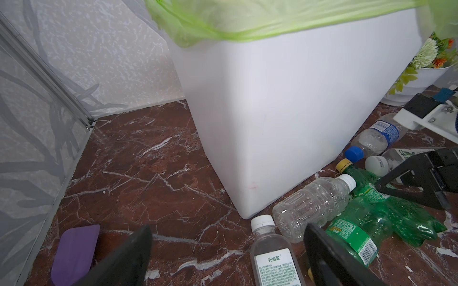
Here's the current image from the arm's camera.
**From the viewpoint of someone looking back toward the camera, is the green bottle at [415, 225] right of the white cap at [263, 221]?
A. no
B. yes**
A

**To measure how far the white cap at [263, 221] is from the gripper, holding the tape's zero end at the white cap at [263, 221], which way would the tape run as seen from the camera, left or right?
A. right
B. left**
B

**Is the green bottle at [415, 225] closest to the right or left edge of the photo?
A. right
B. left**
A

